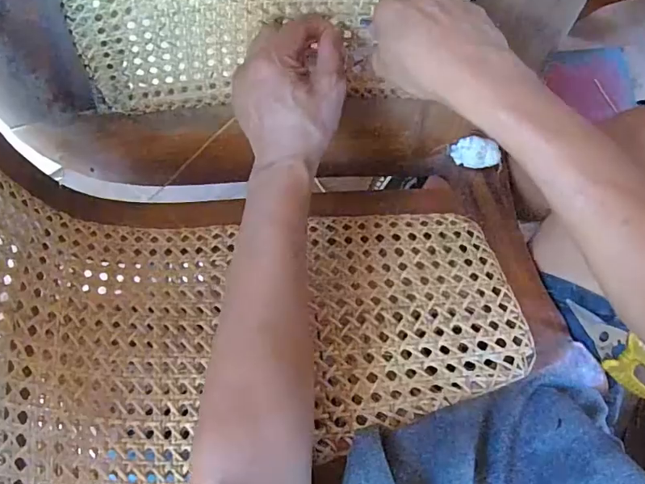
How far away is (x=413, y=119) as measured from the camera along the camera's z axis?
0.485 m

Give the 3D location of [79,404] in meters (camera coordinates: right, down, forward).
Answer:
(-0.182, 0.108, 0.319)

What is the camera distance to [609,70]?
0.848m

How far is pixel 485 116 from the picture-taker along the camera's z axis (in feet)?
0.953

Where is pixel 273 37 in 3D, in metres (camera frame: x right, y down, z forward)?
(-0.040, -0.154, 0.350)

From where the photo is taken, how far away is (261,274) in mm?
320

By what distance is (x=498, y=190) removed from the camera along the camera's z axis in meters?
0.501

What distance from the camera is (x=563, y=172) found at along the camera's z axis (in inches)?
10.69

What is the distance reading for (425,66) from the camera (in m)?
0.302

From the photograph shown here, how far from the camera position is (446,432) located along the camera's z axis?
30.8 centimetres

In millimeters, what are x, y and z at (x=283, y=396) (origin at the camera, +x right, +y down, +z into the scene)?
(-25, 92, 292)

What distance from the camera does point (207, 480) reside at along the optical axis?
25.8 centimetres
